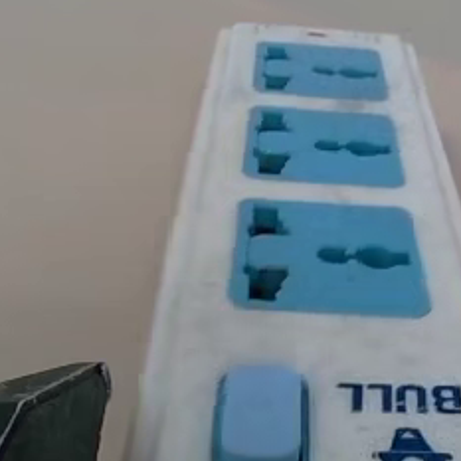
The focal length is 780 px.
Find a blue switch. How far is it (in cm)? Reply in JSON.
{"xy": [264, 400], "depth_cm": 10.3}
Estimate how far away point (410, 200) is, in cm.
15.6
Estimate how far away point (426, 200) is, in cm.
15.8
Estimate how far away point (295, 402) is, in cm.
10.5
